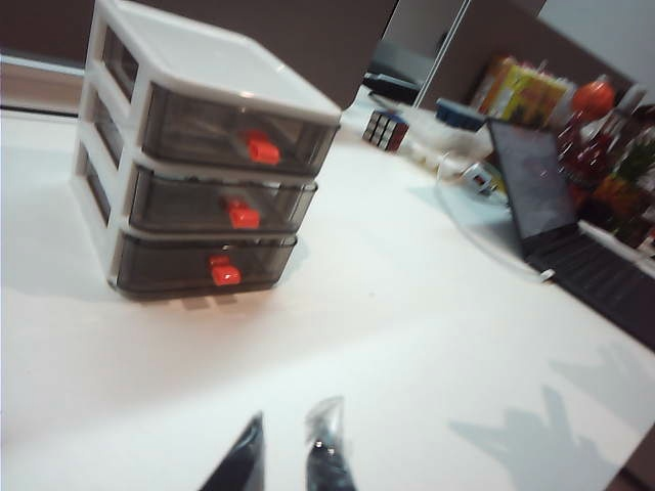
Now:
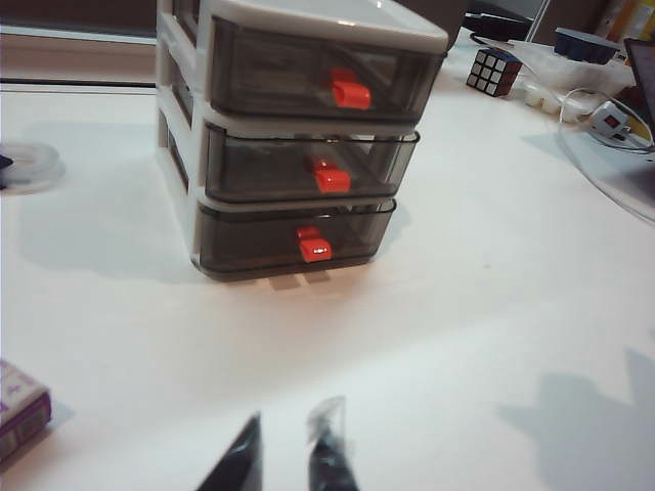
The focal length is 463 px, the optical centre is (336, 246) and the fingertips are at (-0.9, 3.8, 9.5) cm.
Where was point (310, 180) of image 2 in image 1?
[224, 217]
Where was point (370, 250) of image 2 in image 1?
[274, 277]
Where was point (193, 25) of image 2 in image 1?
[124, 75]
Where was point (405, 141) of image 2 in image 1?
[306, 190]
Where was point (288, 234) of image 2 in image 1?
[201, 261]
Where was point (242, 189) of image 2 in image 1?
[162, 221]
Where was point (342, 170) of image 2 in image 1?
[252, 210]
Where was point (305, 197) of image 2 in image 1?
[219, 231]
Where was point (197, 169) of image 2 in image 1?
[122, 201]
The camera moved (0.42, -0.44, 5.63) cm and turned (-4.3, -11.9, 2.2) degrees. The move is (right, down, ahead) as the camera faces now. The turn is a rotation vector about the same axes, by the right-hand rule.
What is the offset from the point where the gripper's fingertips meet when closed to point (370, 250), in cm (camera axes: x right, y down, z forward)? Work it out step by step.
Match in image 1: (274, 277)
Lens distortion: small
With the camera's turn undone = (274, 277) rotated by (4.3, 11.9, -2.2) degrees = (371, 243)
Parallax in y = 243 - 250 = -7 px, too small to triangulate
Depth ≈ 33.3 cm
Right of the camera = (x - centre x) × depth / focal length = (370 - 336) × 33.3 / 463 = 2.4 cm
Down from the camera = (y - centre y) × depth / focal length = (250 - 246) × 33.3 / 463 = 0.3 cm
From the fingertips = (right, down, depth) - fingertips = (2.4, 0.3, 33.3) - (-0.9, 3.8, 9.5) = (3.3, -3.5, 23.8) cm
Between the fingers? no
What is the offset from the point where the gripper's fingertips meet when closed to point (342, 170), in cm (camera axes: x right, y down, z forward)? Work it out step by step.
Match in image 1: (252, 210)
Lens distortion: small
With the camera's turn undone = (252, 210) rotated by (4.3, 11.9, -2.2) degrees = (347, 177)
Parallax in y = 177 - 170 = 7 px, too small to triangulate
Depth ≈ 27.0 cm
Right of the camera = (x - centre x) × depth / focal length = (342 - 336) × 27.0 / 463 = 0.3 cm
Down from the camera = (y - centre y) × depth / focal length = (170 - 246) × 27.0 / 463 = -4.4 cm
From the fingertips = (right, down, depth) - fingertips = (0.3, -4.4, 27.0) - (-0.9, 3.8, 9.5) = (1.2, -8.2, 17.5) cm
Between the fingers? no
